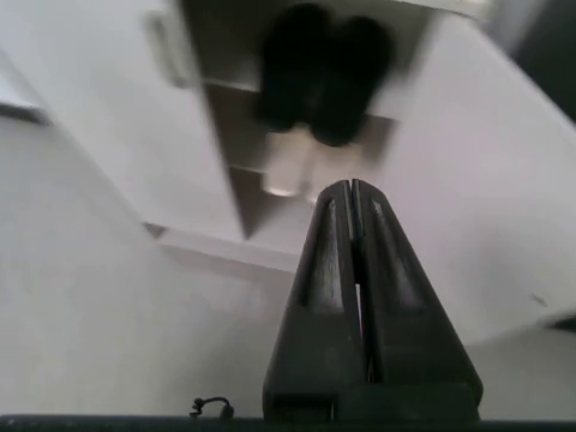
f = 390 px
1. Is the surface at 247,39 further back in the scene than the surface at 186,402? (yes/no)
no
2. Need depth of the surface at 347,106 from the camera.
53.8 cm
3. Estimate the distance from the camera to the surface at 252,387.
88.0 cm
